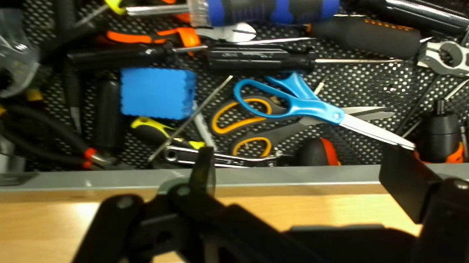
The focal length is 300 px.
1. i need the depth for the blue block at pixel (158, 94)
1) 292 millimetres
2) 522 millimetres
1
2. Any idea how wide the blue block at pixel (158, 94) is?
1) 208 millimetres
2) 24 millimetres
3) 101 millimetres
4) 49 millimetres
4
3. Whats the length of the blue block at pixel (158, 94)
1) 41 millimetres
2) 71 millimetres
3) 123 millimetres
2
